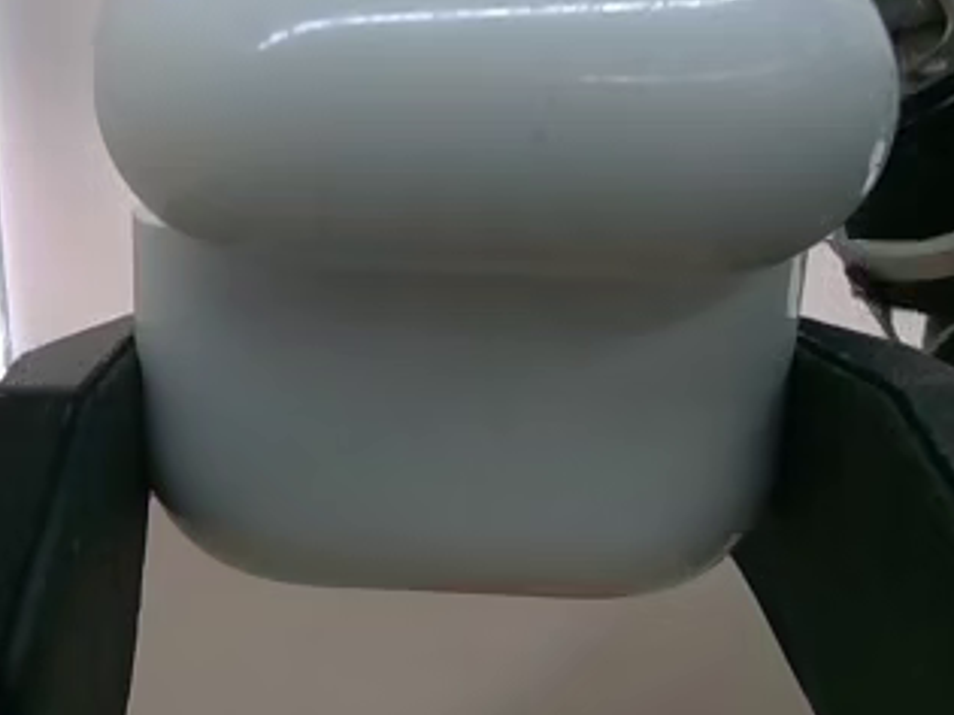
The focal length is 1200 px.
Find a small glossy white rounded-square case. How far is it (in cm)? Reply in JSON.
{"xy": [489, 256], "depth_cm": 7.7}
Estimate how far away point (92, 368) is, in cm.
8.9
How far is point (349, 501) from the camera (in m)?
0.089
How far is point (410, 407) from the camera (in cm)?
8.6
